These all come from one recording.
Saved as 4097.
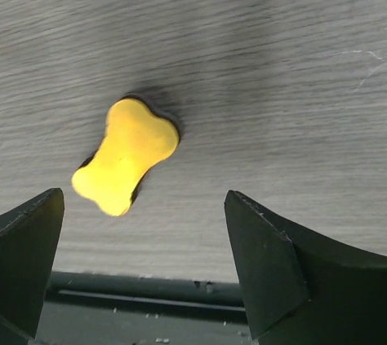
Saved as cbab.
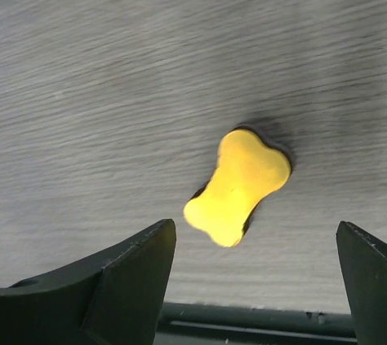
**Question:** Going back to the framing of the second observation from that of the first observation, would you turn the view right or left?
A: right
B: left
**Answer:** B

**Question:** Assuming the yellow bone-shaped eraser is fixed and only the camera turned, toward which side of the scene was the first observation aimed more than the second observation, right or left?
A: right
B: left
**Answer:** A

